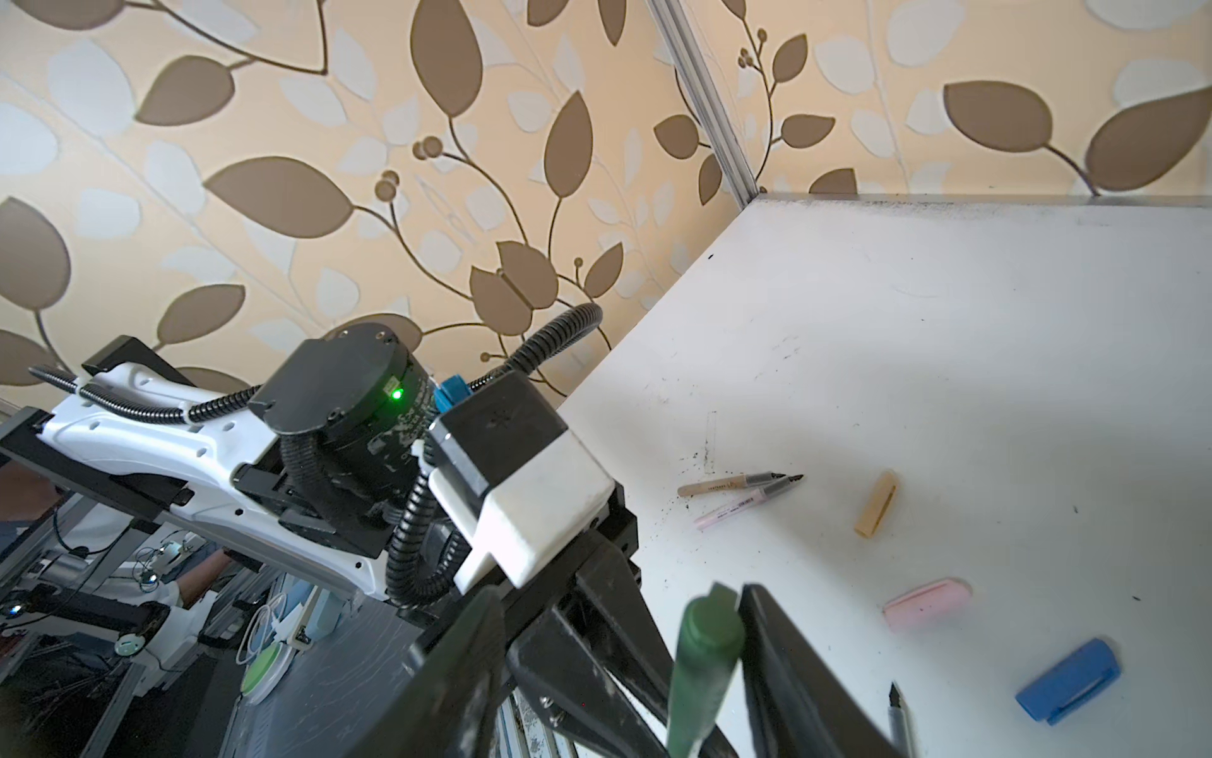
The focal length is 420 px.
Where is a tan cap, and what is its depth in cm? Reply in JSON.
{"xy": [876, 504], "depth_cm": 36.3}
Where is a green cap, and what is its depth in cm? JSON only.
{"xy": [712, 624], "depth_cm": 7.6}
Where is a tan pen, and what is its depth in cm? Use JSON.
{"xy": [728, 484], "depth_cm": 45.8}
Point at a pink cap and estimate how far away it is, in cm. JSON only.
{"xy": [926, 602], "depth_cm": 30.4}
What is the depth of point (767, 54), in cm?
63.1
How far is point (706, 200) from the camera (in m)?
0.860
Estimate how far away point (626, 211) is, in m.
0.790
